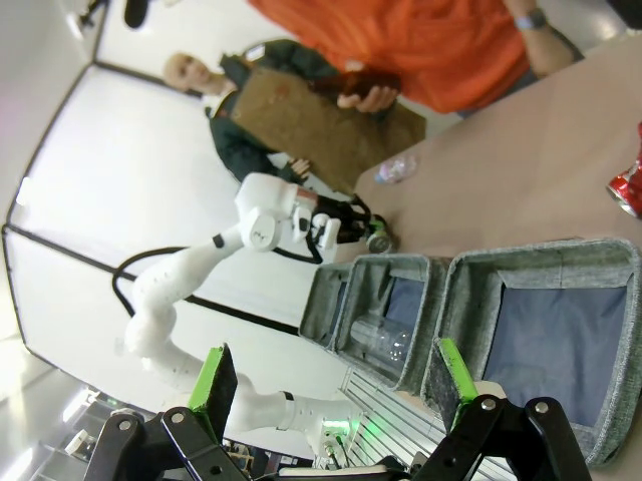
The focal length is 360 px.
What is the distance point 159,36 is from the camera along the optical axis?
4.533 ft

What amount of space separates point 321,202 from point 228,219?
78.9cm

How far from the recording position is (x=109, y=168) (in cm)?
140.8

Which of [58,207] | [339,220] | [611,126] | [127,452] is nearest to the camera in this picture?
[127,452]

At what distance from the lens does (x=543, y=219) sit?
455 mm

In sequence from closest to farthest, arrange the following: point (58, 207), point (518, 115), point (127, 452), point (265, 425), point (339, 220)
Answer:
point (127, 452), point (518, 115), point (339, 220), point (265, 425), point (58, 207)

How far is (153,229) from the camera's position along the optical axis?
1435 mm

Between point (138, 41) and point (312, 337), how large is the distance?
1.543m

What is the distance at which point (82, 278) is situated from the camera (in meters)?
1.381

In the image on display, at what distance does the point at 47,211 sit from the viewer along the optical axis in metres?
1.315

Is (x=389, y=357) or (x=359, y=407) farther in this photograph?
(x=359, y=407)

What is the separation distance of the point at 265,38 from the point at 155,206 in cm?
86.9

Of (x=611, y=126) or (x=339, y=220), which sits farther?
(x=339, y=220)

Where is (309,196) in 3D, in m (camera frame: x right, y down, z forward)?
(-0.027, -0.116, 0.828)

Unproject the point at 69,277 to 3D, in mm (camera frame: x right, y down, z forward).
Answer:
(-1133, 132, 1373)

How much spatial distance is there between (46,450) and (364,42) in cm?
386.6

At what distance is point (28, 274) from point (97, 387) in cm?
68.9

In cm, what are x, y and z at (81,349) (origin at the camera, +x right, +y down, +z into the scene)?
(-119.7, 50.7, 150.6)

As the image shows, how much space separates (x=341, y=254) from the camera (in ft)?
3.990

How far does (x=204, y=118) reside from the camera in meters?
1.533

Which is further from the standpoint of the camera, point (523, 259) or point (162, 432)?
point (523, 259)

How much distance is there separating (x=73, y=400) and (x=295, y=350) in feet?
10.561

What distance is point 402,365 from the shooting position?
0.573 m
